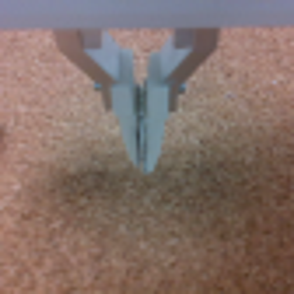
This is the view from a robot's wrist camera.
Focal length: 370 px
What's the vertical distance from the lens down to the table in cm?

16.1

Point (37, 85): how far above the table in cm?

0.0

